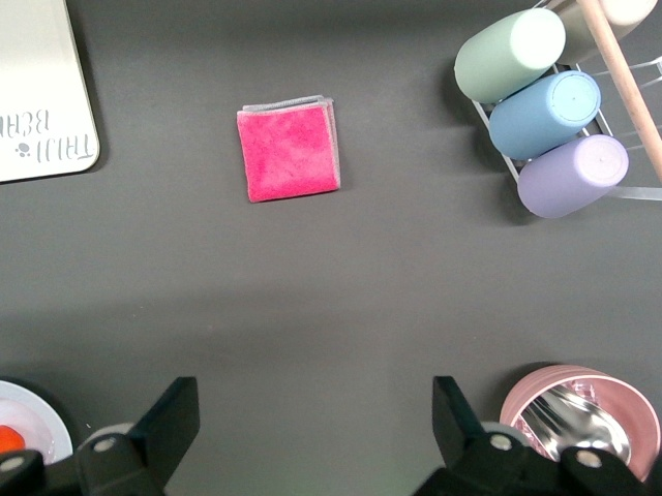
How wide is the pink cloth at [288, 136], for grasping purposes in centimetres? No need to be exact. Format: JSON
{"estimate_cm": 12}
